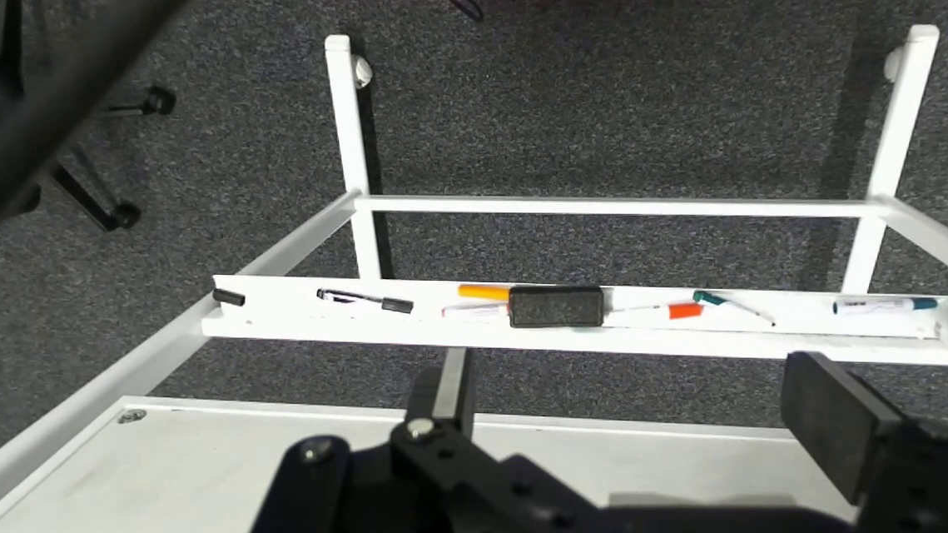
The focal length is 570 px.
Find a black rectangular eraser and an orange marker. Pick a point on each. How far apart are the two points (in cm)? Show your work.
Black rectangular eraser: pixel (556, 306), depth ≈ 76.6 cm
Orange marker: pixel (483, 292), depth ≈ 78.7 cm
Offset across the image ≈ 10.1 cm
Depth offset = 78.7 - 76.6 = 2.1 cm
Straight-line distance = √(offset across the image² + depth offset²) = √(10.1² + 2.1²) = 10.3 cm
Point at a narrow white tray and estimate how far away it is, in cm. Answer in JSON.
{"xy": [281, 306], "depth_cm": 83.3}
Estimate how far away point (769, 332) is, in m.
0.777
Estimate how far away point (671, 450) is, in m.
0.570
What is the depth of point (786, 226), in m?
1.500
